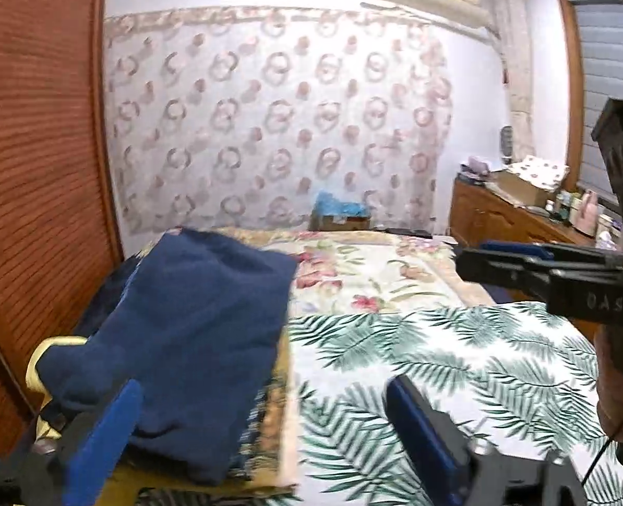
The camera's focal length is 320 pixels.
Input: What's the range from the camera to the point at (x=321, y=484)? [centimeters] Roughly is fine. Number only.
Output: 22
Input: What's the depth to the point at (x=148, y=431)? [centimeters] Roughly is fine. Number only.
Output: 16
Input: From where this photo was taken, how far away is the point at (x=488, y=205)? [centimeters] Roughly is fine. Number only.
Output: 182
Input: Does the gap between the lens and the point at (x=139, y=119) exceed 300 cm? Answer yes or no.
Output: no
